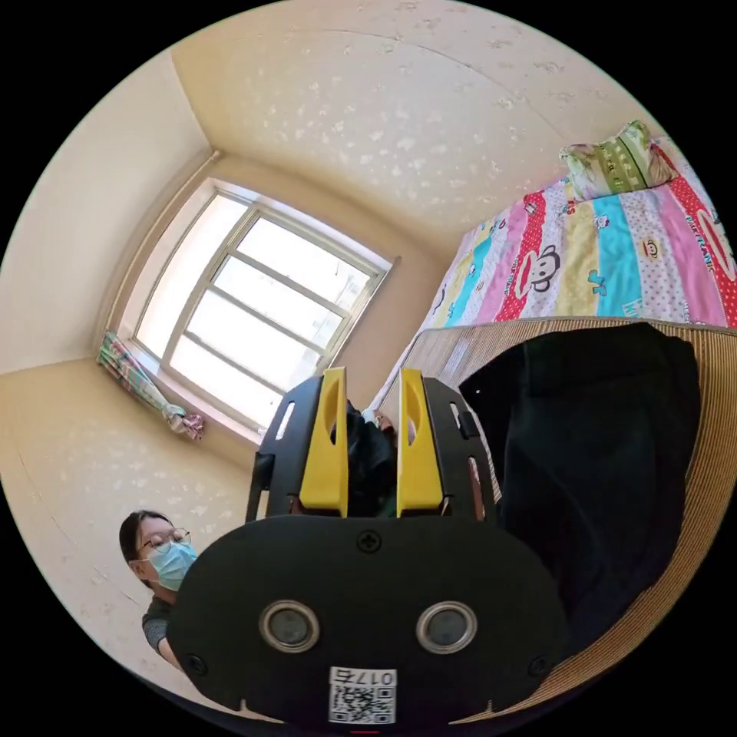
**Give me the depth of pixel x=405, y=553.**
approximately 42mm

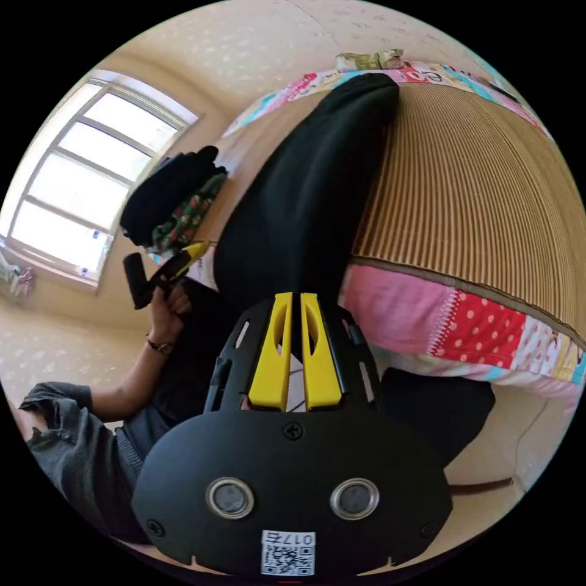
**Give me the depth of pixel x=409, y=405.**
approximately 190mm

